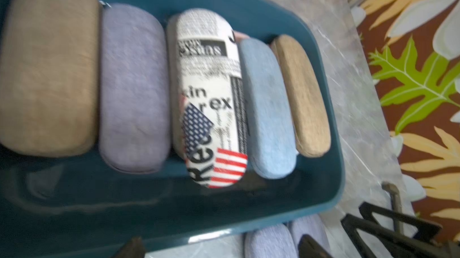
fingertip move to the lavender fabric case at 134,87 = left 7.6 centimetres, up 5.1 centimetres and forward 10.8 centimetres
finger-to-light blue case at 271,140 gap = 12.2 centimetres
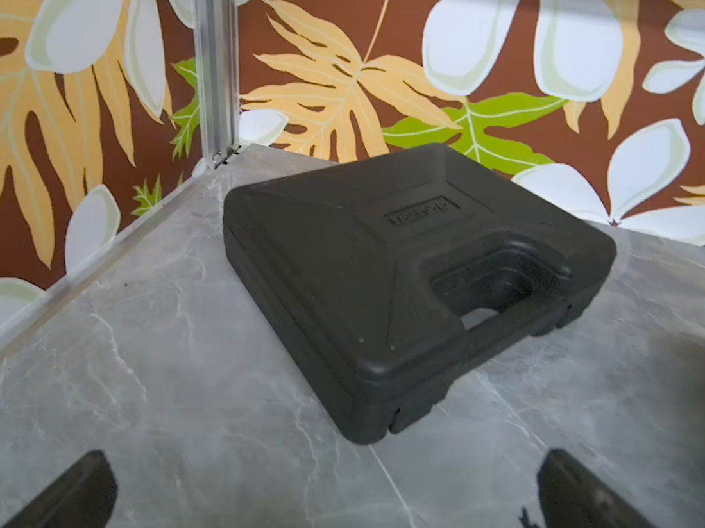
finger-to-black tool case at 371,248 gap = 18.0 centimetres
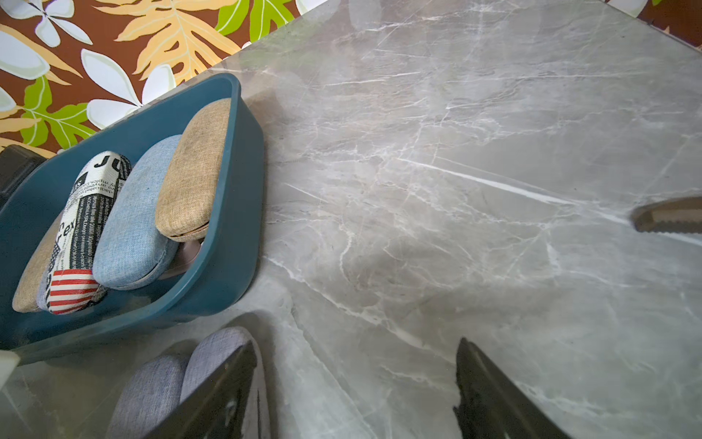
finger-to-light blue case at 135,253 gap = 19.7 centimetres
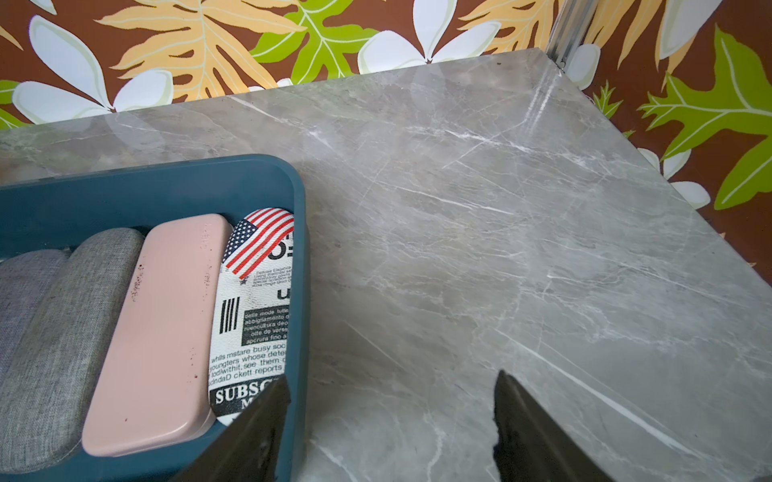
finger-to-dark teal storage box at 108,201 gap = 29.2 centimetres
